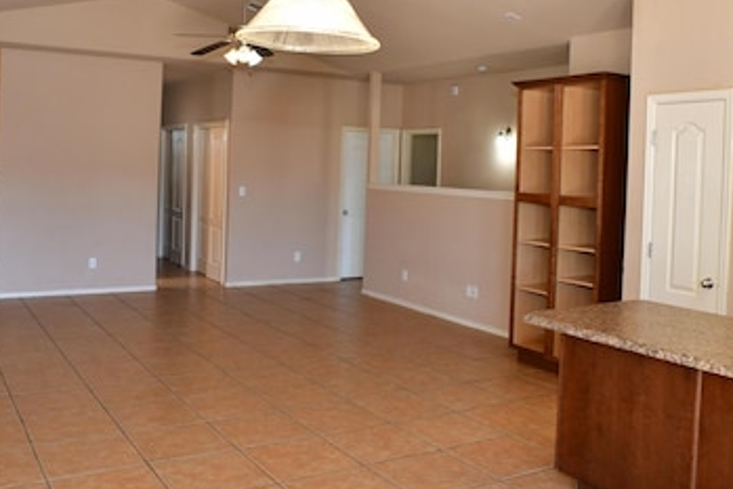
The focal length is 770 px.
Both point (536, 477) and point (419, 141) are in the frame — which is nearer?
point (536, 477)

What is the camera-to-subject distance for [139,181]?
833 centimetres

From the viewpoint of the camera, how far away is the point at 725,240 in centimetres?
457

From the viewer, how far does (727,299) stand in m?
4.57

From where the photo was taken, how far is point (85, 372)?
536cm

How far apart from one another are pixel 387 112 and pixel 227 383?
18.1 ft

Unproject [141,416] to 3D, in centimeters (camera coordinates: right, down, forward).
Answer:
(-130, 98, 451)

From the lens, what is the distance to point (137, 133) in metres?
8.24

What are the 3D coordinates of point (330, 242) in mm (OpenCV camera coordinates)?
(-451, -41, 9670)

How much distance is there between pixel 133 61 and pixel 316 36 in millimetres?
5665

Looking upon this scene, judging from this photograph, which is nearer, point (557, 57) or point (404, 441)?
point (404, 441)

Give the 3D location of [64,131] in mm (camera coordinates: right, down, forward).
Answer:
(-3144, -1186, 7881)

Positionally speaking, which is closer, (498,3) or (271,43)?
(271,43)

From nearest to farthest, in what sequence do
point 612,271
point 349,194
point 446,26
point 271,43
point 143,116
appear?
point 271,43 < point 612,271 < point 446,26 < point 143,116 < point 349,194

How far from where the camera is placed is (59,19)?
24.1ft

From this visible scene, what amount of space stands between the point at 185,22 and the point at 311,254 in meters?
3.19

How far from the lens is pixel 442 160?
9.44 metres

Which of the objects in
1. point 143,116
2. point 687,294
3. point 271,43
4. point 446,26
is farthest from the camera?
point 143,116

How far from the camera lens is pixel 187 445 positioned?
4082 mm

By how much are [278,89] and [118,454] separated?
587cm

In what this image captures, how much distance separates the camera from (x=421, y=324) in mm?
7408

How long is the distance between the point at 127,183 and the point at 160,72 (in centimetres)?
127

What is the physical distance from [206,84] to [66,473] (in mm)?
6697
